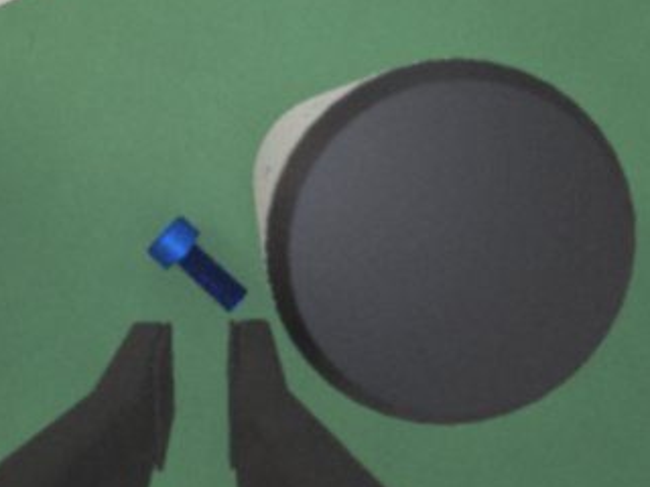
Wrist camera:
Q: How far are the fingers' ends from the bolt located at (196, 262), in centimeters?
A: Around 8.0 centimeters to the bolt located at (196, 262).
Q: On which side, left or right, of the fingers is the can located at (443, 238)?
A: Right!
